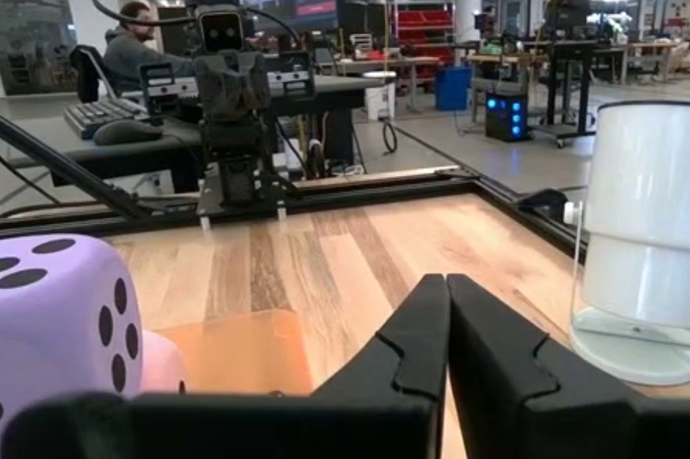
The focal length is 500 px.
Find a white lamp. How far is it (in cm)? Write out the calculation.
Position in the image: (661, 214)
Edges: (643, 382), (669, 102)
Size in the image = sqrt((669 - 643)**2 + (382 - 102)**2) = 281 px
Actual size ~ 20.1 cm
Depth = focal length * actual size / size in the image = 500 * 20.1 / 281 = 35.8 cm
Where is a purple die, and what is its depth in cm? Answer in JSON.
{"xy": [20, 312], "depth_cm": 18.2}
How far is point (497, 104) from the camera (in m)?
4.944
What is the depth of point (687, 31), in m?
5.453
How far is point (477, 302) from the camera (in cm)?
8.9
